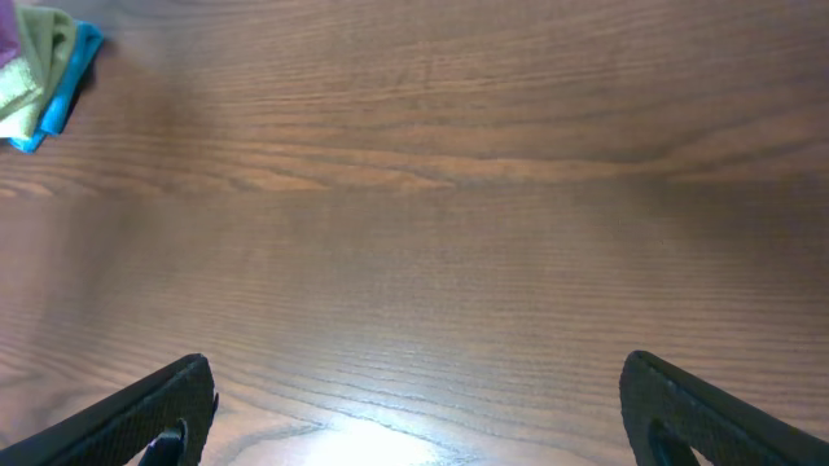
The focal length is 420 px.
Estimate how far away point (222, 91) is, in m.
0.413
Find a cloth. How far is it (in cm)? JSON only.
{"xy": [91, 38], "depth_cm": 48.5}
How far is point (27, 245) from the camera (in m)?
0.452
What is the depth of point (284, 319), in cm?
33.2
